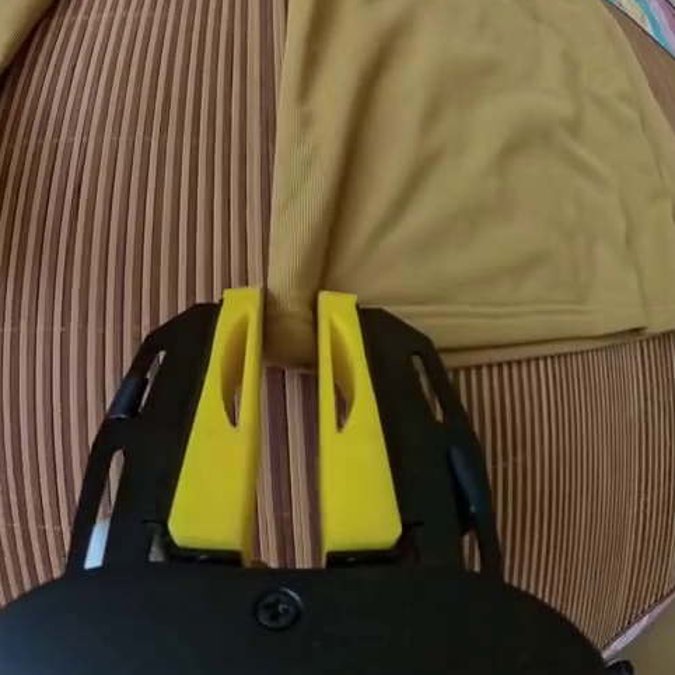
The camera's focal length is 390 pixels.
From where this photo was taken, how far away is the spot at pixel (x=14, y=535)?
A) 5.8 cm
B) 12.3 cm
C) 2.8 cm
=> B
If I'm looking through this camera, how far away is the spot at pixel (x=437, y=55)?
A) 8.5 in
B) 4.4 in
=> A
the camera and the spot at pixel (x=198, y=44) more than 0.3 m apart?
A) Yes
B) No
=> B
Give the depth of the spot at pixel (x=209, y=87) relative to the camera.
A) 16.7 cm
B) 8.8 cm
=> A
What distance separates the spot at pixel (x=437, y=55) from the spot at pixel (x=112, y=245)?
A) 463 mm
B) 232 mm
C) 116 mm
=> B
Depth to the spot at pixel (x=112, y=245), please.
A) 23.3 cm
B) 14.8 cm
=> B
